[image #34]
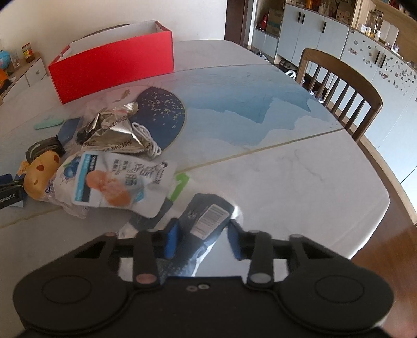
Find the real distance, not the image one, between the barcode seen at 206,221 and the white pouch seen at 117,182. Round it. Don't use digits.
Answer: four inches
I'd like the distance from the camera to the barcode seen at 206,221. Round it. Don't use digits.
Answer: five inches
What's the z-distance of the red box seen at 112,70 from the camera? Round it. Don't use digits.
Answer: thirteen inches
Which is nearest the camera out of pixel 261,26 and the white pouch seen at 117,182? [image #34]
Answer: the white pouch seen at 117,182
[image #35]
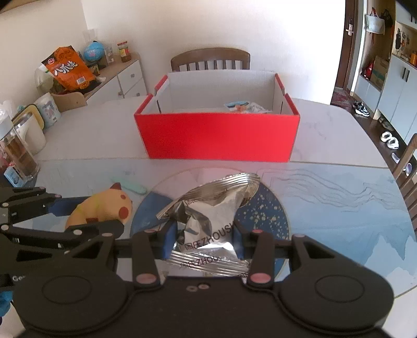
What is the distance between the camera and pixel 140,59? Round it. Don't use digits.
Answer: forty-one inches
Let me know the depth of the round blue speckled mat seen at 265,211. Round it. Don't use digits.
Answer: eleven inches
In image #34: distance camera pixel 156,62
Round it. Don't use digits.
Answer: fourteen inches
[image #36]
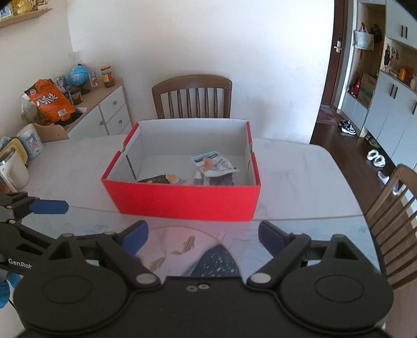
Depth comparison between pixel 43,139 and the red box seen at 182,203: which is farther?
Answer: pixel 43,139
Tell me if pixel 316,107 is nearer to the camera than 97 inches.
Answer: yes
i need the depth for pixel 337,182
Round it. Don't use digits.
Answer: seventeen inches
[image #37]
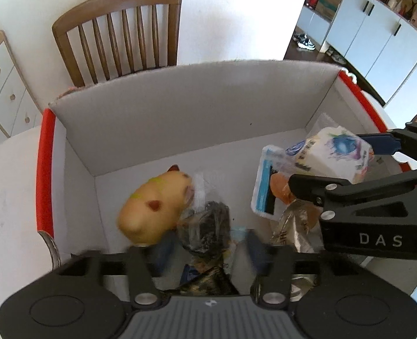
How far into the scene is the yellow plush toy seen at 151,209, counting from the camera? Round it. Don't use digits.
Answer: six inches
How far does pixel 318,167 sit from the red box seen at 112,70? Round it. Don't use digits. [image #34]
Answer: seventeen inches
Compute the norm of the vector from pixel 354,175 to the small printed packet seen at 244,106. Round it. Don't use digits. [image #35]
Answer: eleven inches
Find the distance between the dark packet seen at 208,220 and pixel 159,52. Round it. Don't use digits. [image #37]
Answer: thirty-three inches
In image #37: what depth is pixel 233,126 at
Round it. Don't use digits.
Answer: nine inches
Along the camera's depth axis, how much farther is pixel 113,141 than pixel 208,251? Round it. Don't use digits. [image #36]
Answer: ten inches
